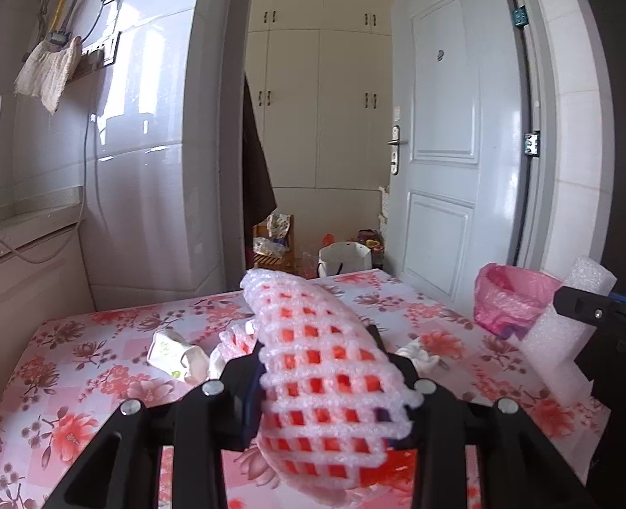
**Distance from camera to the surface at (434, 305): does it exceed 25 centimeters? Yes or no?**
Yes.

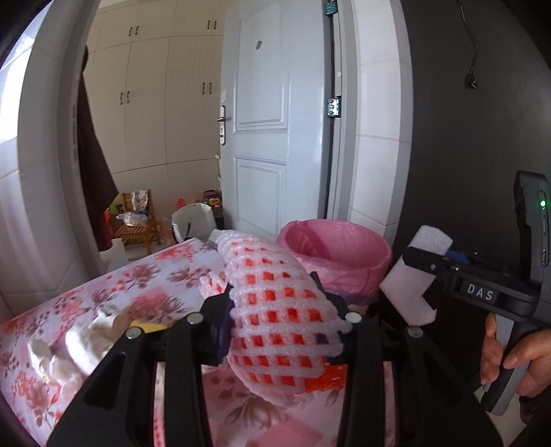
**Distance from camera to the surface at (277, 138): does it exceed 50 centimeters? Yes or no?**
Yes.

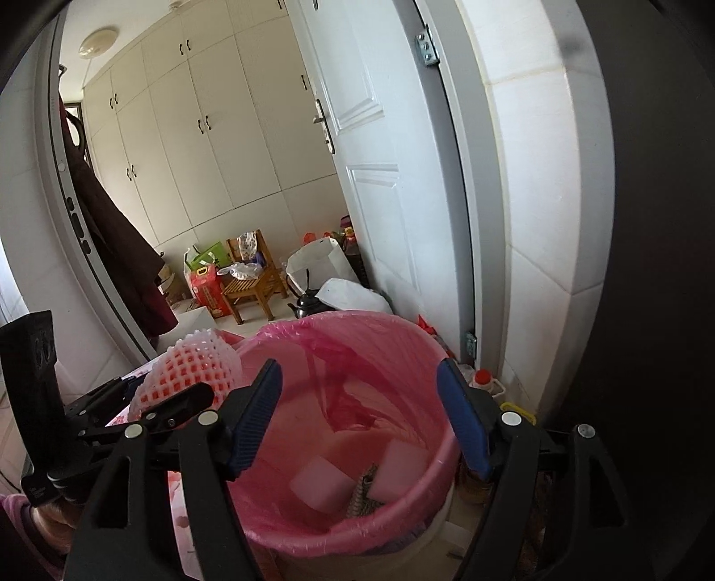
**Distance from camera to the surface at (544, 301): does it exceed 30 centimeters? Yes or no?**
Yes.

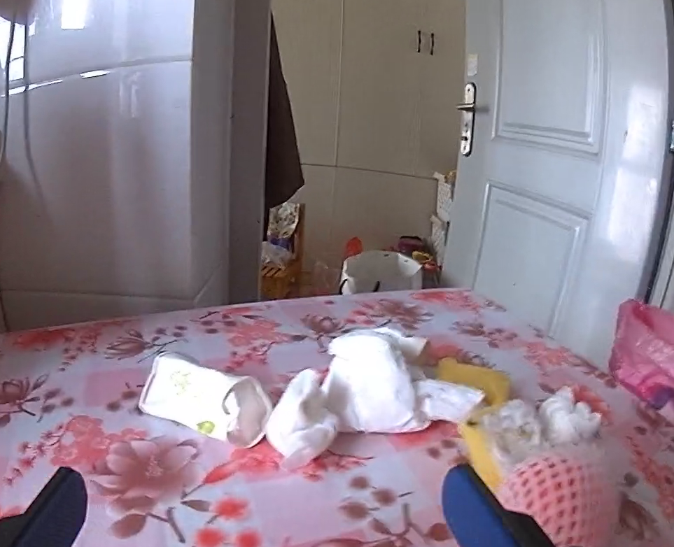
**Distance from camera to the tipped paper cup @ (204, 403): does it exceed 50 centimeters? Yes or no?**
No.

